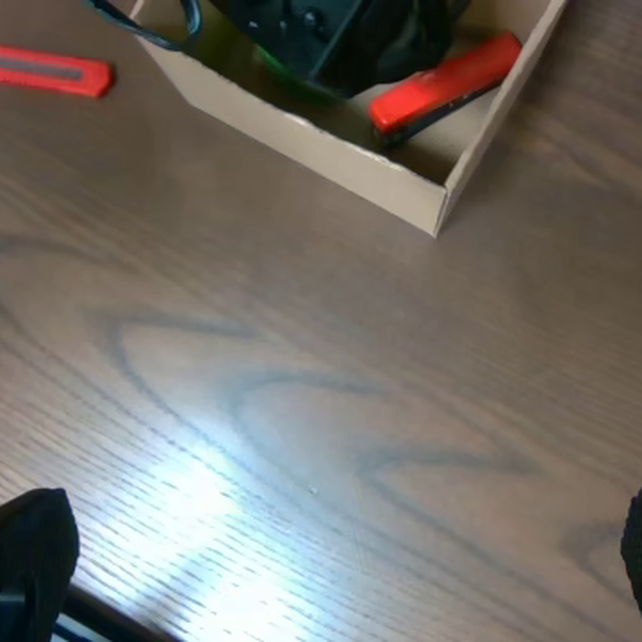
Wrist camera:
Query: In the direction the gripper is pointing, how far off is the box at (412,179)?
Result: The forward offset of the box from the gripper's fingertips along the gripper's pointing direction is 0.206 m.
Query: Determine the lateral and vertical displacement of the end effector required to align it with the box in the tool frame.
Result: To center the box on the tool axis, the gripper moves 0.030 m right and 0.017 m up.
